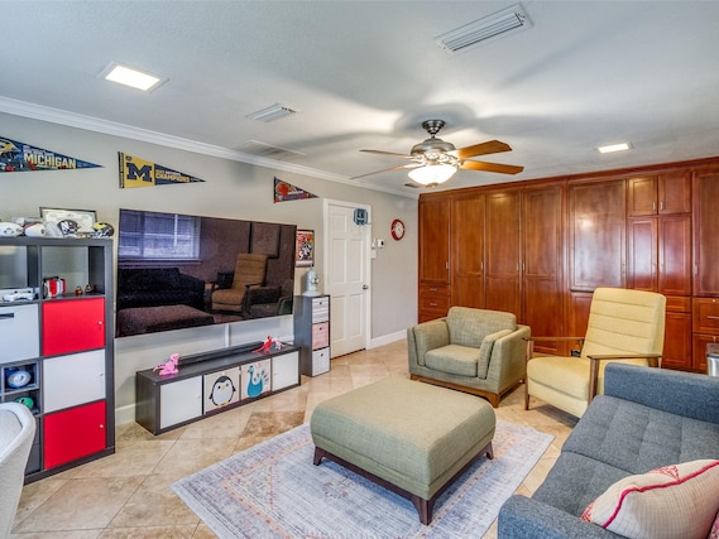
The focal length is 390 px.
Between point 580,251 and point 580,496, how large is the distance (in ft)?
13.4

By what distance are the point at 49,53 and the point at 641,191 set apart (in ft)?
18.2

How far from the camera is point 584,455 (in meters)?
1.89

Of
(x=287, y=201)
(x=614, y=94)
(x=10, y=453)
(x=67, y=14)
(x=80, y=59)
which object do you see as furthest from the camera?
(x=287, y=201)

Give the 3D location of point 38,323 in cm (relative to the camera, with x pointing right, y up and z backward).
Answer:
(-196, -33, -230)

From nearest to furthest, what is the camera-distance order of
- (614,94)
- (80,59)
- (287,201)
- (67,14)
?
(67,14) → (80,59) → (614,94) → (287,201)

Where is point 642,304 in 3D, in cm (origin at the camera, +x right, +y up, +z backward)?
(231, -29, -329)

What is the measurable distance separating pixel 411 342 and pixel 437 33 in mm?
2828

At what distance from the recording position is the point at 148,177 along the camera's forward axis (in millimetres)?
3184

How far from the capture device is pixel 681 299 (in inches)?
175

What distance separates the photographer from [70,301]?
7.97ft

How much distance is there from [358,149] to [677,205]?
3626mm

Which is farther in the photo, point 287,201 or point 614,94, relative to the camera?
point 287,201

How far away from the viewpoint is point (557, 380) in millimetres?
3173

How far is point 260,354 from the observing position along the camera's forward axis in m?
3.68

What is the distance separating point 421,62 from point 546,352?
4.49m

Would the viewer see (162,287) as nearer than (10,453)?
No

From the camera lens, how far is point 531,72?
7.38ft

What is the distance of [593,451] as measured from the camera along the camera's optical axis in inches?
75.3

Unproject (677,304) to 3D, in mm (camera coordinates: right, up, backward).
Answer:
(3515, -391, -4456)

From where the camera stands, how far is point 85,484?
7.50ft

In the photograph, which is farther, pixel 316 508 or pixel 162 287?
pixel 162 287

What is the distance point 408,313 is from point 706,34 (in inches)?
193
